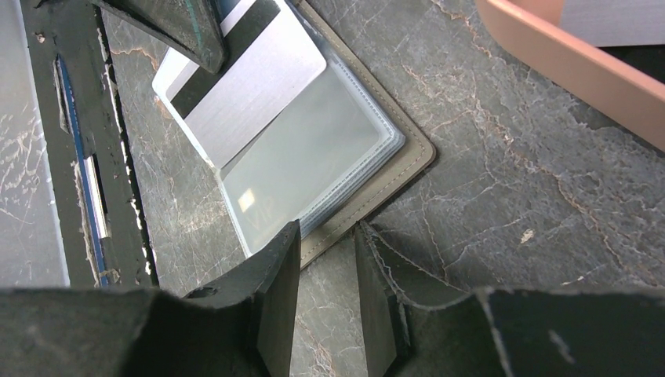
How far away does the spot at pixel 281,289 sit from the point where this was shot? Give it in centimeters. Estimated at 9.5 cm.
Check which of the spot at pixel 368,166 and the card seen at 247,82 is farther from the camera. Probably the card seen at 247,82.
Estimate depth: the spot at pixel 212,75. Give it in centimeters. The spot at pixel 212,75 sits about 17.9 cm away.
What is the depth value of the spot at pixel 401,151? Give it in centimeters. 14.4 cm from the camera.
How far is the spot at pixel 179,222 beyond the spot at pixel 605,102 as seen from the camera? Give it in centimeters. That's about 12.9 cm.
Please report the distance between the lens and the spot at pixel 228,103. Give it in centimeters. I'd say 17.6 cm.
What is the distance between the card seen at 247,82 and the spot at pixel 228,103, measured point to point? Give it in centimeters. 1.6 cm
